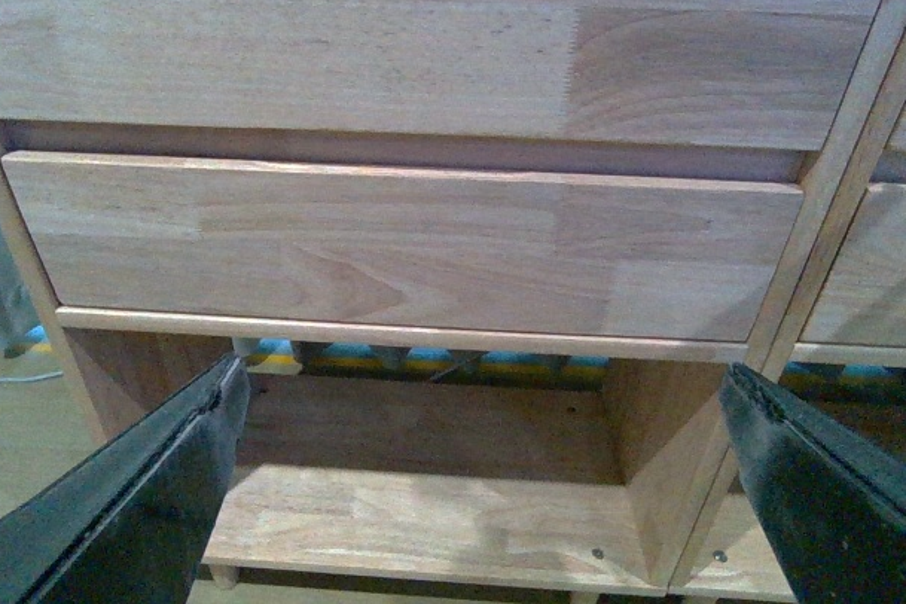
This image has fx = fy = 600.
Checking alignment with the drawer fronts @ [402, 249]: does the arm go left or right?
Left.
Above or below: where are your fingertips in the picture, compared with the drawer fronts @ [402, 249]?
Below.
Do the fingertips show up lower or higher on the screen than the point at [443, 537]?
Higher.
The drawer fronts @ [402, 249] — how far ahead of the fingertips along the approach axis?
29.0 cm.
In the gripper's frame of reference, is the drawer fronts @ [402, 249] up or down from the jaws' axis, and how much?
13.8 cm down.
